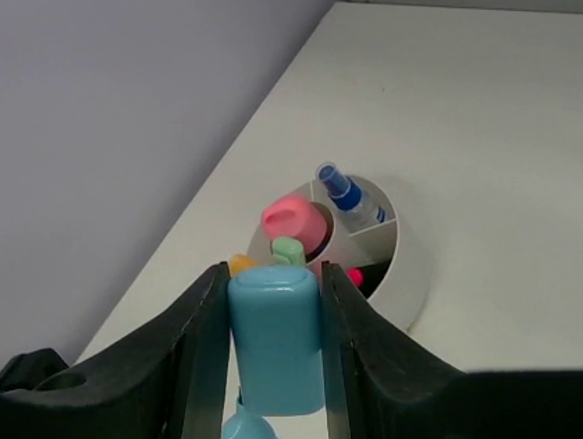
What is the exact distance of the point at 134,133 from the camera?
26.30 inches

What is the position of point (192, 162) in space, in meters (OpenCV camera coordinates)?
(-0.131, -0.076, 0.734)

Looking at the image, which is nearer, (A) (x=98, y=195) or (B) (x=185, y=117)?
(A) (x=98, y=195)

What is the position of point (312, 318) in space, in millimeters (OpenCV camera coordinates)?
(5, 24, 137)

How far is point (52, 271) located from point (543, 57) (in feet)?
1.95

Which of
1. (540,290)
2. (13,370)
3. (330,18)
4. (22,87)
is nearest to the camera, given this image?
(13,370)

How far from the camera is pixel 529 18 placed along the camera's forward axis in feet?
1.92

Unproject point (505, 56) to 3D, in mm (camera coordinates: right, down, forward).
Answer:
(228, -173, 577)

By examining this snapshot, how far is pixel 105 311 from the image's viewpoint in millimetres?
716

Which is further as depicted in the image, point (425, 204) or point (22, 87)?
point (22, 87)

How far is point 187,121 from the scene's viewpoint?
711 millimetres

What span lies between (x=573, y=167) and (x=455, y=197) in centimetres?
10.4

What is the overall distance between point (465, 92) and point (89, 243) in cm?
47.1

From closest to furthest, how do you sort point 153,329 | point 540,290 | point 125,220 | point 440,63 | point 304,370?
point 153,329 < point 304,370 < point 540,290 < point 440,63 < point 125,220

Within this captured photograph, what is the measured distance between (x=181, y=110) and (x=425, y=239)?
360mm

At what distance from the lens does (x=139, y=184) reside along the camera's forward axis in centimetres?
69.4

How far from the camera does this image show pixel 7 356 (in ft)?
2.13

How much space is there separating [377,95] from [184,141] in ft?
0.84

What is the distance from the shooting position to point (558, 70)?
0.53 metres

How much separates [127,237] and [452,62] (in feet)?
1.48

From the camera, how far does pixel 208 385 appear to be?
10.1 centimetres

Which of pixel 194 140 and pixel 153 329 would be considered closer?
pixel 153 329

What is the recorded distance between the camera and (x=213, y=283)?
0.13 metres
